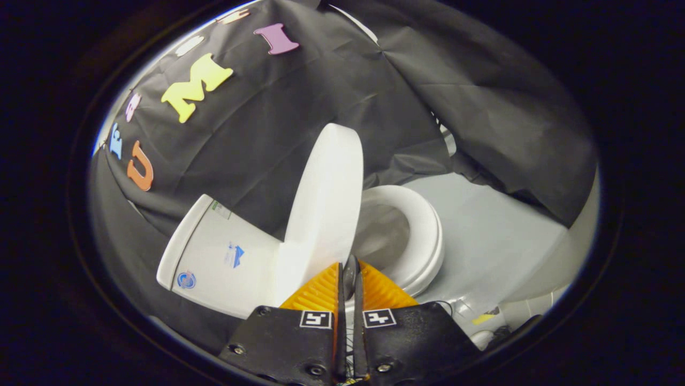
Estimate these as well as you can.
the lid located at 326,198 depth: 13.5 cm
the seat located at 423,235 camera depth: 31.6 cm
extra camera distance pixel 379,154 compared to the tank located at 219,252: 69.0 cm
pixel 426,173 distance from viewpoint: 102.9 cm
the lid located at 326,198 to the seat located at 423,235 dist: 26.5 cm
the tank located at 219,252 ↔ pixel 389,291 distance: 44.2 cm
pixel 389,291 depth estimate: 8.7 cm
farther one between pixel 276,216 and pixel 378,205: pixel 276,216
